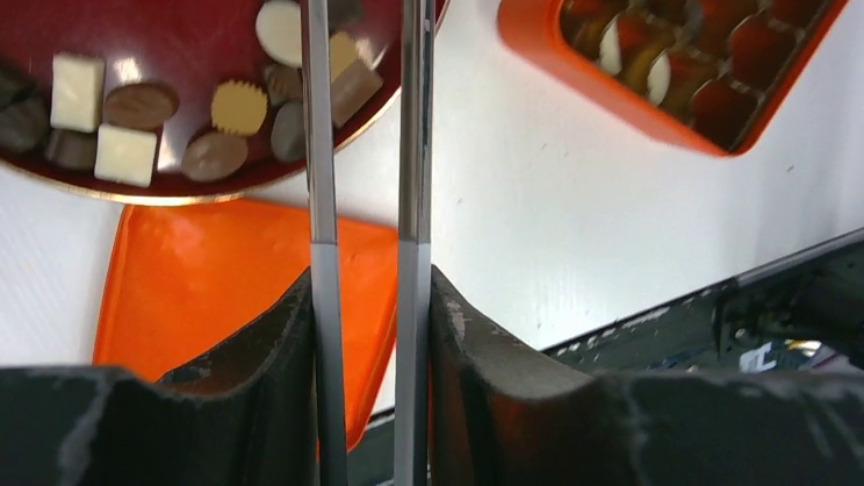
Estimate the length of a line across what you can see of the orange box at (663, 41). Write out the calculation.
Physical size ≈ 20.3 cm
Endpoints: (505, 41), (819, 41)
Size in the image = 819 − 505 = 314 px
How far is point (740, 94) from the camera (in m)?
0.33
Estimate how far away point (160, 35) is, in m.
0.26
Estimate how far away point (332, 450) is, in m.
0.11
